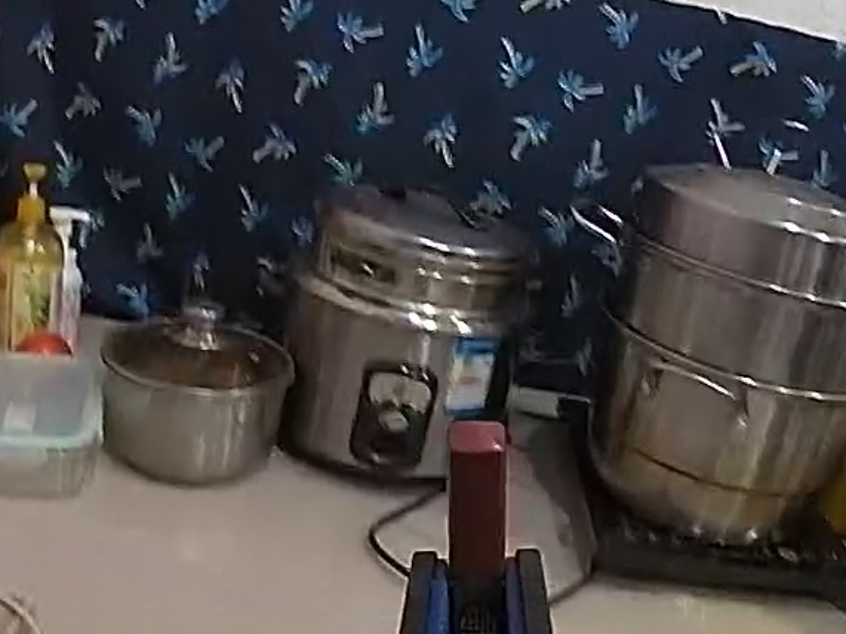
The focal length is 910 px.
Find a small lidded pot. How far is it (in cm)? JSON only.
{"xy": [196, 394], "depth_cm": 78.4}
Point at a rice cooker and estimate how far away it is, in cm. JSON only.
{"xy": [400, 342], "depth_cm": 83.3}
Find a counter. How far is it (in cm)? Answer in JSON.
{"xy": [208, 594], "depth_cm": 67.2}
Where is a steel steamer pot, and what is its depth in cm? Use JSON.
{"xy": [748, 342], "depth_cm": 75.1}
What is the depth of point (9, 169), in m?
1.049
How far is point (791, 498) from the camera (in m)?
0.816
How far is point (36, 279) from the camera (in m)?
0.909
